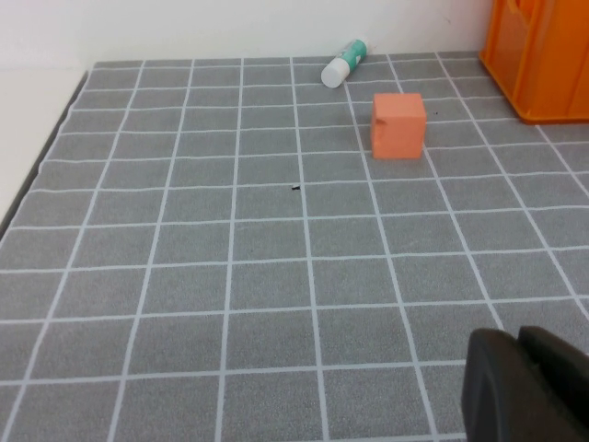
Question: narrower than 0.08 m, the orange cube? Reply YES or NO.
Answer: YES.

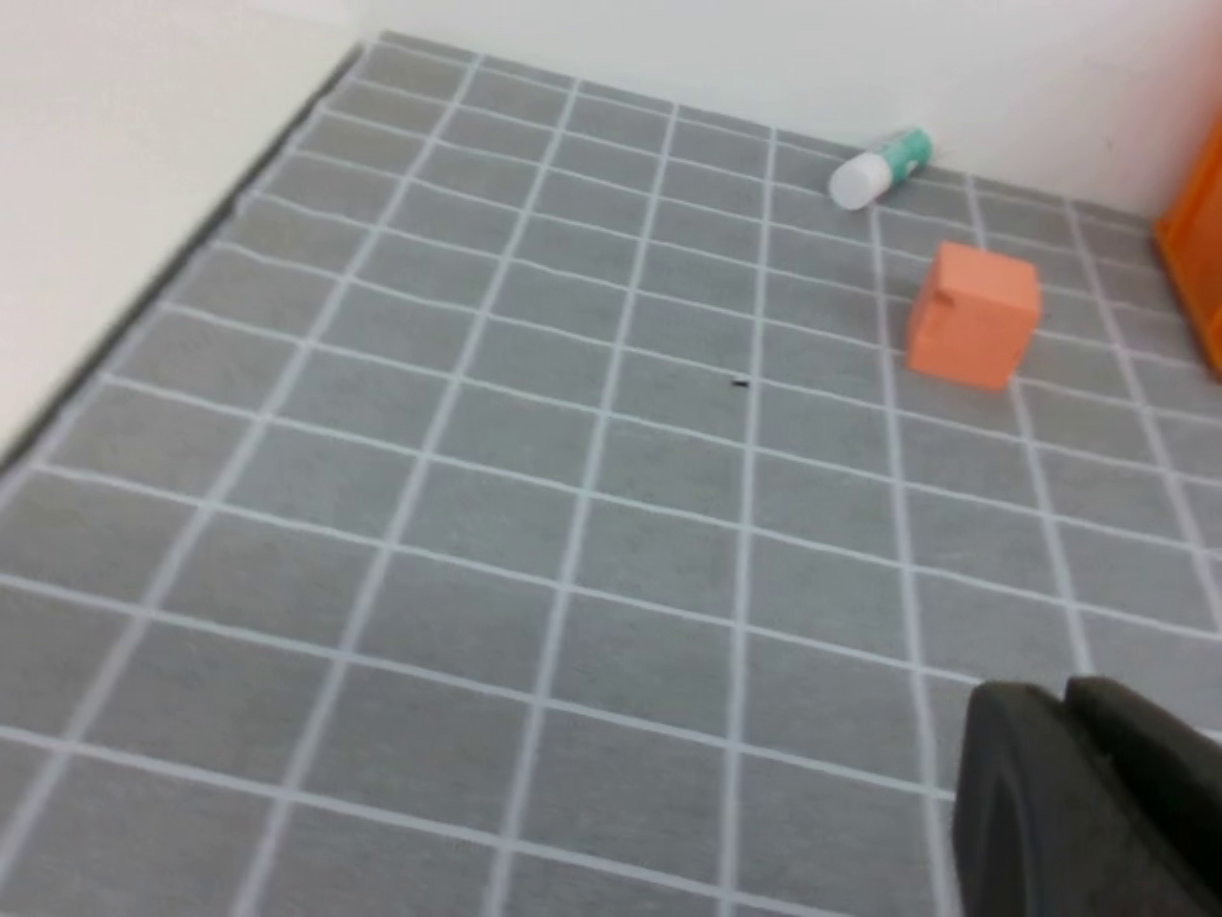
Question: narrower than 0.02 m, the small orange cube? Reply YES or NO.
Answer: NO.

